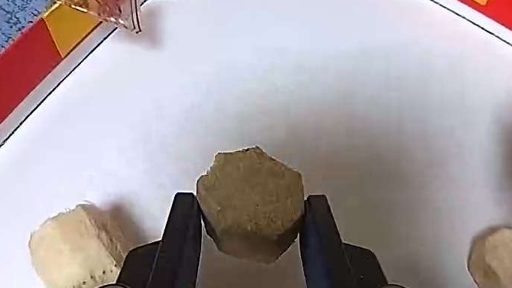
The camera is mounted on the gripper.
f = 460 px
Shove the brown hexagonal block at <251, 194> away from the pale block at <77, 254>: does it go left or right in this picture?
Right.
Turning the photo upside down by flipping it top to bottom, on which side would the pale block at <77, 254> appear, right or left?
Left.
